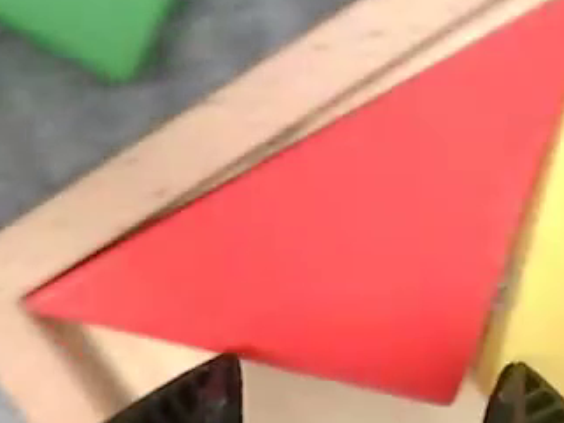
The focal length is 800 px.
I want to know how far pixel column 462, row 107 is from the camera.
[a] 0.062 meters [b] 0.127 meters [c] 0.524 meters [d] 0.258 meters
[b]
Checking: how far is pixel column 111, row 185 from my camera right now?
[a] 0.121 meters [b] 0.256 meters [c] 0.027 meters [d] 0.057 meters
[a]
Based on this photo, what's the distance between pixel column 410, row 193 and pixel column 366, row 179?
0.008 meters
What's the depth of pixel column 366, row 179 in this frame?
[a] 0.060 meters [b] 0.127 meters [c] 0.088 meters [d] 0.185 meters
[b]
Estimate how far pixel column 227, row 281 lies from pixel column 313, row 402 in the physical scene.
0.029 meters
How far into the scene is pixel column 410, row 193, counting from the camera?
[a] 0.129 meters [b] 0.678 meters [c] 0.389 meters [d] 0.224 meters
[a]
